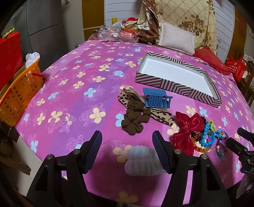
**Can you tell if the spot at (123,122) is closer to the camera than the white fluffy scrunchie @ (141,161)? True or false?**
false

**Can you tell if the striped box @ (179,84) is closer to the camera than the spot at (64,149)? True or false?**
false

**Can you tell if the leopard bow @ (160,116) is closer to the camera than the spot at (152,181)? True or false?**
false

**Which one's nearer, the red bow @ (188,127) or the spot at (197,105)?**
the red bow @ (188,127)

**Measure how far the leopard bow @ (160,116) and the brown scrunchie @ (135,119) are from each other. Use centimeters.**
approx. 6.0 cm

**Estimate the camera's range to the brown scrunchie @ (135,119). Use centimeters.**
approx. 18.8 cm

